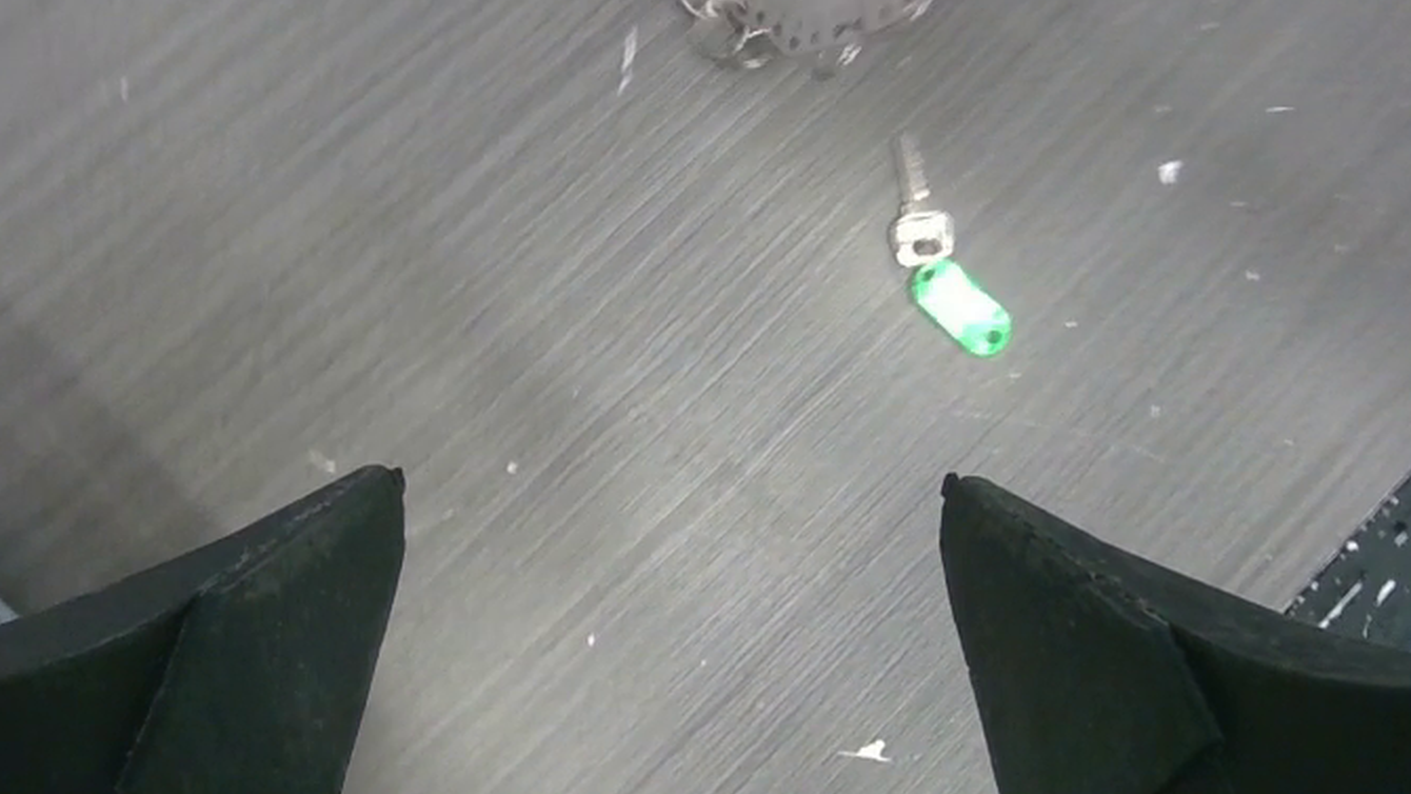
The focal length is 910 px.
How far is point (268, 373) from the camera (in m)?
0.324
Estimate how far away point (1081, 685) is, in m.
0.097
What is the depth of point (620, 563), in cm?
35.1
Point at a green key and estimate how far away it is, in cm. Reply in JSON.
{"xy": [955, 302], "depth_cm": 37.5}
